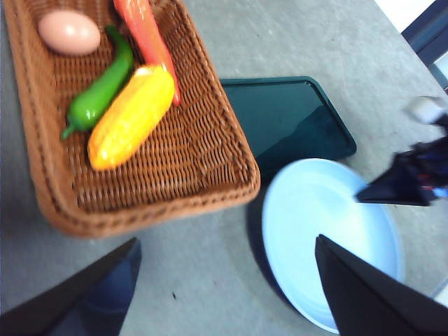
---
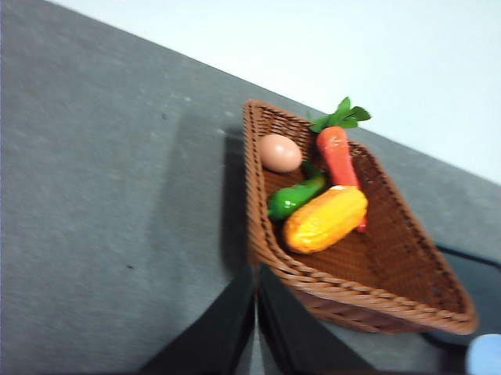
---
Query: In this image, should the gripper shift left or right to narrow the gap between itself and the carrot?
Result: Right.
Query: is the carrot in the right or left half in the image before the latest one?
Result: Left.
